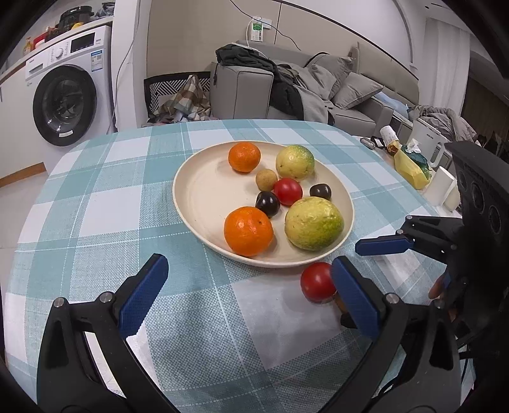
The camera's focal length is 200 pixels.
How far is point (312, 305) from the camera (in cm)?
13.6
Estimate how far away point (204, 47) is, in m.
1.12
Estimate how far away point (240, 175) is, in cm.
24.6
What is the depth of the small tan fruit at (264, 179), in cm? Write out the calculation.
True span ≈ 2.5 cm
Edges: (259, 189), (271, 170)
Span in pixels = √((271 - 259)² + (189 - 170)²) = 22 px
Depth = focal length · true span / span in pixels = 200 · 2.5 / 22 = 22.7 cm
